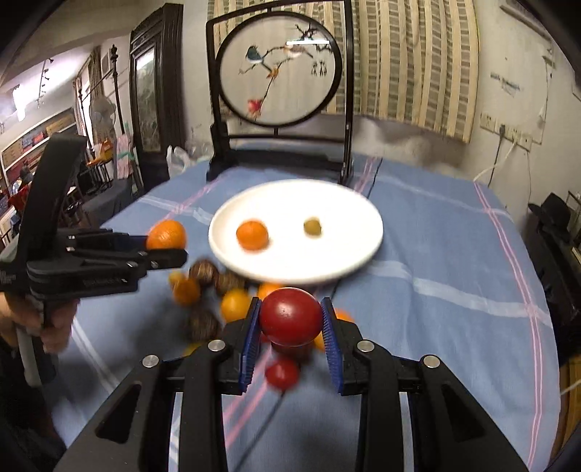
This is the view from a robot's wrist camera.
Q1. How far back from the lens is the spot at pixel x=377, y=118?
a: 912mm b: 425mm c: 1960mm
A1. a

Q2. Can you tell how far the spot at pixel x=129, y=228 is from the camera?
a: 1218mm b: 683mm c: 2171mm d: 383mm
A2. d

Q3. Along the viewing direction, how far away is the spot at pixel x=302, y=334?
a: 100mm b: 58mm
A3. a

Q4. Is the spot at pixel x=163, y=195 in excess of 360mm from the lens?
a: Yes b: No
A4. a

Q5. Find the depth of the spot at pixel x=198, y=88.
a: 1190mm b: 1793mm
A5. a

